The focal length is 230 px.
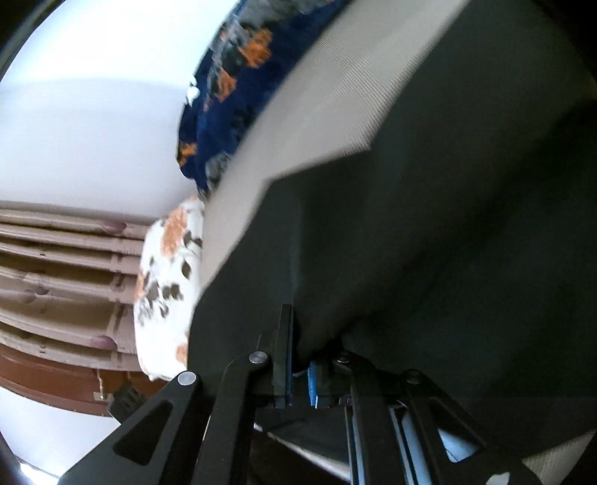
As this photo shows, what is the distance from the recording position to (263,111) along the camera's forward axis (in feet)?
1.266

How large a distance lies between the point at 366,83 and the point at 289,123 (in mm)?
144

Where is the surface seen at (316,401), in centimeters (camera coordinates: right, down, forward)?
(0.7, 5.2, 6.8)

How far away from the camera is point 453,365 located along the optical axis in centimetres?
10.5

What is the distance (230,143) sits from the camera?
0.456 m

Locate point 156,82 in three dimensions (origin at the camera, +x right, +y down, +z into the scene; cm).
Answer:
(-37.1, -45.0, 39.0)

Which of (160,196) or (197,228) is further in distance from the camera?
(160,196)

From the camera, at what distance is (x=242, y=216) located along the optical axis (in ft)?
1.286

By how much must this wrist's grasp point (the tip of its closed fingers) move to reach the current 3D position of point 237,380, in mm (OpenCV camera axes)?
(-21, 7, -62)

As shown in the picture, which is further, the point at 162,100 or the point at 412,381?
the point at 162,100

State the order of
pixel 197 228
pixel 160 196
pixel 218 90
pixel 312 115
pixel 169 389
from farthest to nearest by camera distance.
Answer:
1. pixel 160 196
2. pixel 197 228
3. pixel 218 90
4. pixel 312 115
5. pixel 169 389

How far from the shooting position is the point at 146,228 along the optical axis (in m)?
0.938

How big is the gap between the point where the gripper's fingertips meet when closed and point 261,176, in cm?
27.5

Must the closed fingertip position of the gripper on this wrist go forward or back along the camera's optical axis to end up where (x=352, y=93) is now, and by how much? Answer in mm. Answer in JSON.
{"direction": "forward", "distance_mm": 65}

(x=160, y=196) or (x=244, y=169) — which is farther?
(x=160, y=196)

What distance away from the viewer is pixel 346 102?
200 mm

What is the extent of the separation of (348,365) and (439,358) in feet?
0.278

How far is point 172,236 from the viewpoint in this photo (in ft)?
2.240

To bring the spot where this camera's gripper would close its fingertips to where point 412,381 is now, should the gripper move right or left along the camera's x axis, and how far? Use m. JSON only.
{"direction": "right", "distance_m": 0.040}

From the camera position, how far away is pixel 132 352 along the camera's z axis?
72.7 cm

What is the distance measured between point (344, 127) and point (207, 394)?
0.236 metres

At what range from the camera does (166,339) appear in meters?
0.592

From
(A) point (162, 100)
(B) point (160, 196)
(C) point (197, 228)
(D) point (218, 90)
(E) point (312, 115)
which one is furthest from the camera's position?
(B) point (160, 196)

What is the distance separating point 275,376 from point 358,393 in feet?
0.097

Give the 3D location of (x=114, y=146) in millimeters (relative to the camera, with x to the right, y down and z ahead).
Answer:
(-616, -362, 525)

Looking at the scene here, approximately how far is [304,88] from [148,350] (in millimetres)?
830

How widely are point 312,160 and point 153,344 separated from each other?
0.729 meters
